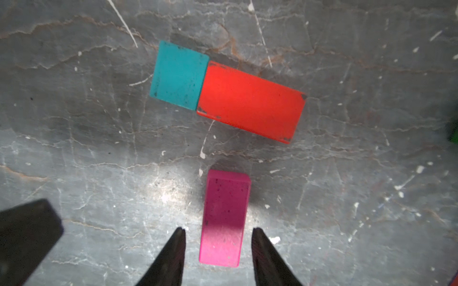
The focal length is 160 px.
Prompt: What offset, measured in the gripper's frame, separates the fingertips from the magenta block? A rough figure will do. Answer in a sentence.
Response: From the current fingertip position, the magenta block is reached by moving 0 cm right, 0 cm up and 1 cm forward.

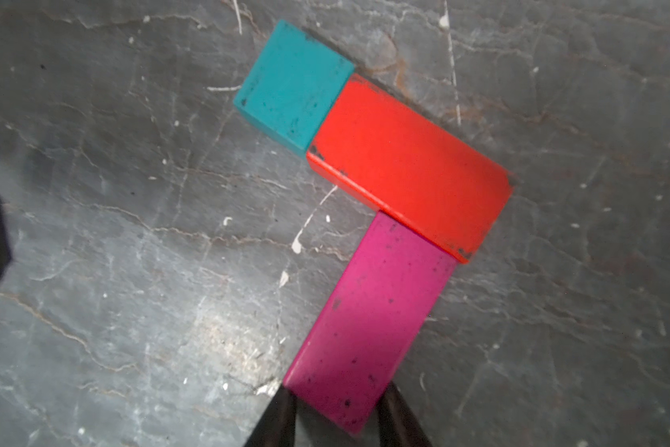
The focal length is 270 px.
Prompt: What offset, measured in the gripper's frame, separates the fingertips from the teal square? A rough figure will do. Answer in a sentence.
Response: From the current fingertip position, the teal square is reached by moving 2 cm left, 9 cm up and 3 cm forward.

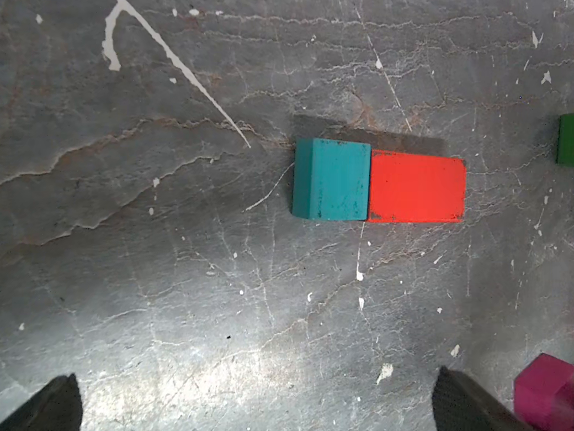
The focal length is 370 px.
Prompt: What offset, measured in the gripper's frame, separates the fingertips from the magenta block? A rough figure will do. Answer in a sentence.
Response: From the current fingertip position, the magenta block is reached by moving 13 cm right, 7 cm down and 4 cm forward.

